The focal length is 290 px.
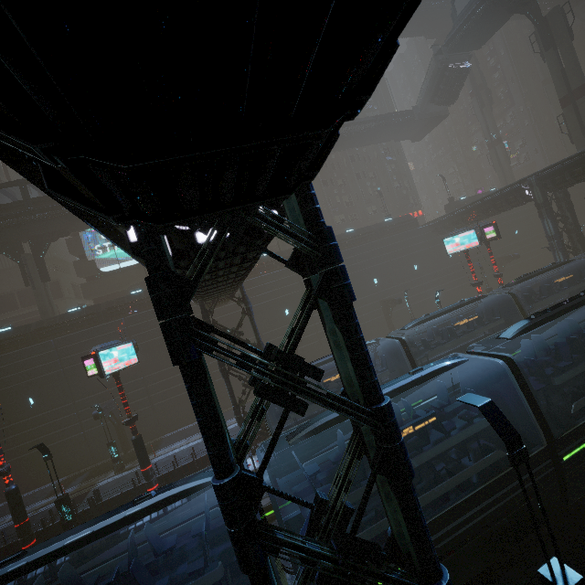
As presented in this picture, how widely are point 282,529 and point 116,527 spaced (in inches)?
193

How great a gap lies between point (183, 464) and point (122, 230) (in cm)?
1669

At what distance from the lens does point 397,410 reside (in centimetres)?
963

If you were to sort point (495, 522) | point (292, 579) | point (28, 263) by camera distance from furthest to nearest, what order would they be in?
point (28, 263) > point (292, 579) > point (495, 522)

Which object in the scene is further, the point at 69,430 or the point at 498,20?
the point at 498,20

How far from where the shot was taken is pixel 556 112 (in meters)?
52.3

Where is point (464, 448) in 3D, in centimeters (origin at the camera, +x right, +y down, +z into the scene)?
(588, 532, 998)

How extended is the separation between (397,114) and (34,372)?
49.3 metres

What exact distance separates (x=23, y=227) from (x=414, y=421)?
36.7 metres

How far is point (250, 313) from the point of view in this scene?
18.0 m

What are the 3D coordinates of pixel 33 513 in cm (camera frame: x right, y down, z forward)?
(-1837, 1565, 2073)

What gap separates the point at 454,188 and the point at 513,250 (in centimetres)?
4509

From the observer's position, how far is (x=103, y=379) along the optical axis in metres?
27.4

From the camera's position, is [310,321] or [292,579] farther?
[310,321]

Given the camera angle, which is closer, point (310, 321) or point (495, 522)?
point (495, 522)

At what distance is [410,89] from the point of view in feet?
262

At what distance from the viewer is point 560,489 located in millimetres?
9078

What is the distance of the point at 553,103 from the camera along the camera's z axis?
172 feet

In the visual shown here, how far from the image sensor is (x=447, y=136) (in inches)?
2874

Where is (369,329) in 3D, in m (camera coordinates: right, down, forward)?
(9.15, 4.39, 34.66)

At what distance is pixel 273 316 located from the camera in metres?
32.0

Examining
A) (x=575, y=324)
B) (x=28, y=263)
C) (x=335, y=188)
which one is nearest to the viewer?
(x=575, y=324)

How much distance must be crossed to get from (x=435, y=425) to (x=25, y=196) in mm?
37263
